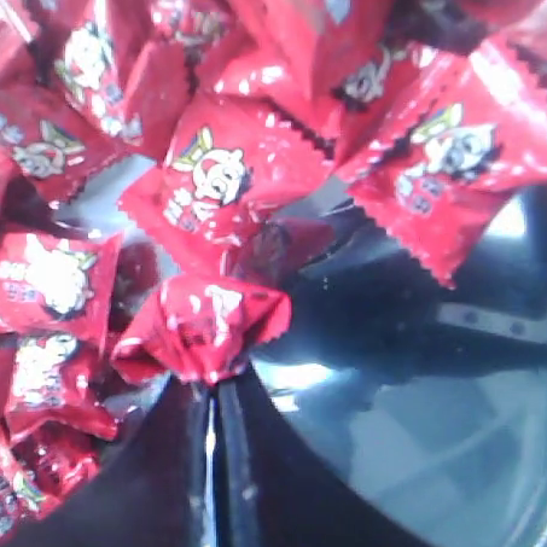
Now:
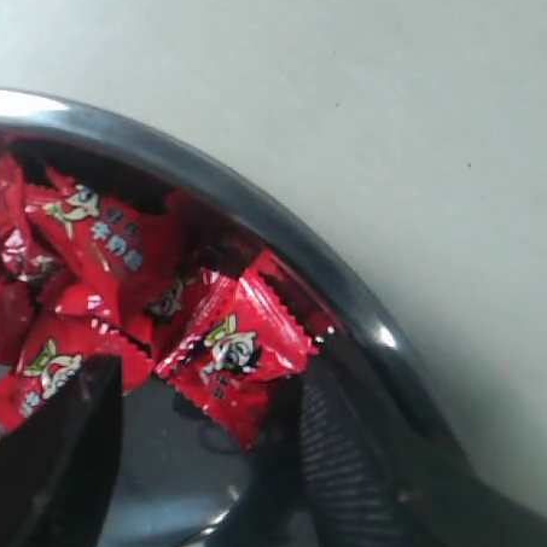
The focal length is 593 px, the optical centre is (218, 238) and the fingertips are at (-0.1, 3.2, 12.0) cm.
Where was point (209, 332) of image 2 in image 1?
[418, 127]
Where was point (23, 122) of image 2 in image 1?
out of view
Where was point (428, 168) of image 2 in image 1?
out of view
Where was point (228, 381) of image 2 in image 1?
[442, 189]
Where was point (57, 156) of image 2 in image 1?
out of view
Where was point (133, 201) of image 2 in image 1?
out of view
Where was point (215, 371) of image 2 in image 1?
[426, 174]
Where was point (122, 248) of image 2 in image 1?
out of view
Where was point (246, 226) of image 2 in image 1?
out of view
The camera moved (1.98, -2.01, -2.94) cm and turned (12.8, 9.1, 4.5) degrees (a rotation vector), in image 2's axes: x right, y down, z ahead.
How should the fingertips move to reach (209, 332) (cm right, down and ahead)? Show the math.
Same point in image 1: (418, 127)
Lens distortion: small
With the camera's turn undone = (418, 127) rotated by (-12.8, -9.1, -4.5) degrees = (311, 252)
Shift in x = 311 - 209 = 102 px
Pixels from centre = 311 - 218 = 93 px
Depth = (focal length * move right - pixels from centre * move ahead) / shift = (593 * 1.98 - 93 * (-2.94)) / 102 = (1174.14 - (-273.42)) / 102 = 1447.56 / 102 = 14.2 cm
Right of the camera = (x - centre x) * depth / focal length = (209 - 218) * 14.2 / 593 = -0.2 cm
Down from the camera = (y - centre y) * depth / focal length = (332 - 238) * 14.2 / 593 = 2.3 cm
From the fingertips = (right, down, depth) - fingertips = (-0.2, 2.3, 14.2) - (-0.1, 3.2, 12.0) = (-0.1, -0.9, 2.2) cm
If I closed now, would that point be between the fingertips? no
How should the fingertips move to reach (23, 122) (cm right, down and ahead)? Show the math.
Same point in image 1: out of view, so can't triangulate
Estimated depth: about 12.3 cm
Right of the camera = (x - centre x) * depth / focal length = (23 - 218) * 12.3 / 593 = -4.0 cm
Down from the camera = (y - centre y) * depth / focal length = (122 - 238) * 12.3 / 593 = -2.4 cm
From the fingertips = (right, down, depth) - fingertips = (-4.0, -2.4, 12.3) - (-0.1, 3.2, 12.0) = (-3.9, -5.6, 0.3) cm
If I closed now, would that point be between the fingertips? no
